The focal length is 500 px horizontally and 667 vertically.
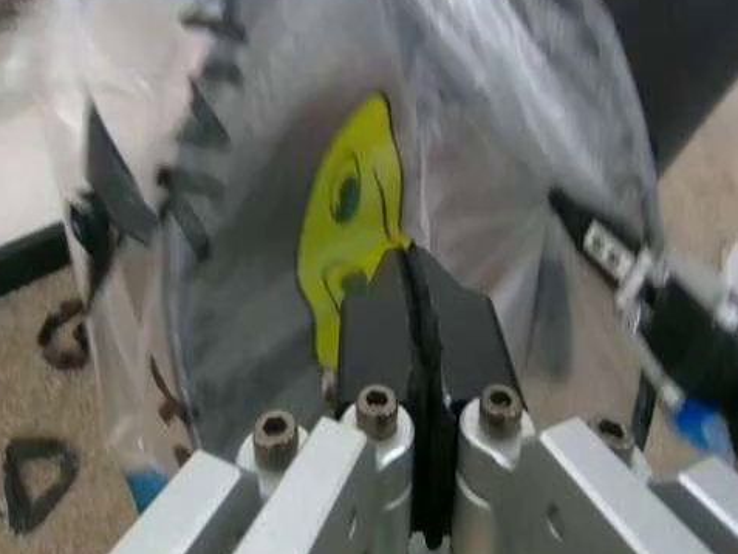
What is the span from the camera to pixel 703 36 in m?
0.610

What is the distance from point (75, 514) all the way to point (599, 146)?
486 millimetres

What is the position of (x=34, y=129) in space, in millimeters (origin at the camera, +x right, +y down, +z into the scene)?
(-293, -97, 434)

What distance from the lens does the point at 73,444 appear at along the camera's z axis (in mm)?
479

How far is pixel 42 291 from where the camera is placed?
528mm

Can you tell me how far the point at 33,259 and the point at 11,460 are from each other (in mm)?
153

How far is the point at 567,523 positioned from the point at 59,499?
511mm

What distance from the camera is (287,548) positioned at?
63 mm

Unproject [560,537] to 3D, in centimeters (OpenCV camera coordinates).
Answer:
(2.9, 3.0, 7.6)

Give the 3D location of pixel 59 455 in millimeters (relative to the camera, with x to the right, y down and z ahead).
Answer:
(-294, 127, 470)

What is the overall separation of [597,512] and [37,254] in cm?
58.5

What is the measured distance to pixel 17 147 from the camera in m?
0.434

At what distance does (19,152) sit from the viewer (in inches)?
17.24

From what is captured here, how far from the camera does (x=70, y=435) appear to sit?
481 mm

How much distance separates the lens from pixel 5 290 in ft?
1.679

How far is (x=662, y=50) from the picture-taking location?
63.2cm

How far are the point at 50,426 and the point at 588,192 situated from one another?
0.497 meters
